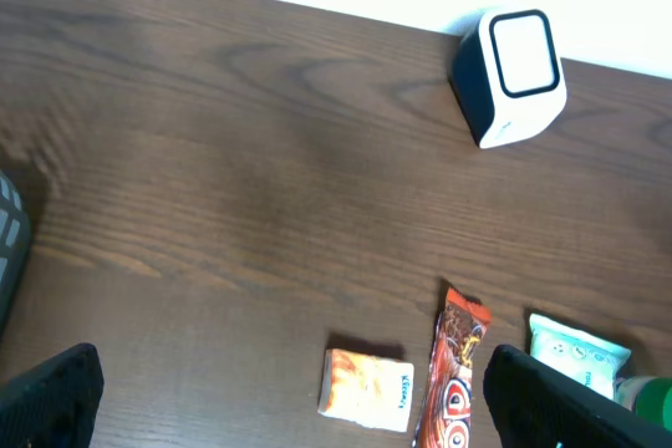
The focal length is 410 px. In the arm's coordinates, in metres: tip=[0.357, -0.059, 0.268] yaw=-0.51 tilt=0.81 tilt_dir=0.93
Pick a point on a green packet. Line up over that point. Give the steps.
Green packet: at (581, 355)
Where the gripper would land: (245, 368)
Gap right in the picture: about 0.294 m
Gap up in the picture: about 0.013 m
Picture right, in the arm's axes = (cos(yaw), sin(yaw)) = (cos(-0.51), sin(-0.51)) = (0.873, -0.488)
Picture up, in the arm's axes = (-sin(yaw), cos(yaw)) = (0.488, 0.873)
Move = gap right * picture right + gap up * picture up = 0.294 * (0.873, -0.488) + 0.013 * (0.488, 0.873) = (0.263, -0.132) m
New position = tip + move = (0.357, -0.059) + (0.263, -0.132) = (0.620, -0.191) m
Length of the move = sqrt(0.263^2 + (-0.132)^2) = 0.294 m
Lined up to begin with (within 0.02 m)? 0.294 >= 0.02, so no
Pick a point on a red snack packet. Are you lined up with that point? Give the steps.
Red snack packet: at (466, 317)
Where the gripper would land: (245, 368)
Gap right in the picture: about 0.193 m
Gap up in the picture: about 0.045 m
Picture right, in the arm's axes = (cos(yaw), sin(yaw)) = (cos(-0.51), sin(-0.51)) = (0.873, -0.488)
Picture up, in the arm's axes = (-sin(yaw), cos(yaw)) = (0.488, 0.873)
Move = gap right * picture right + gap up * picture up = 0.193 * (0.873, -0.488) + 0.045 * (0.488, 0.873) = (0.190, -0.055) m
New position = tip + move = (0.357, -0.059) + (0.190, -0.055) = (0.547, -0.114) m
Length of the move = sqrt(0.190^2 + (-0.055)^2) = 0.198 m
Lined up (within 0.02 m)? 0.198 >= 0.02, so no
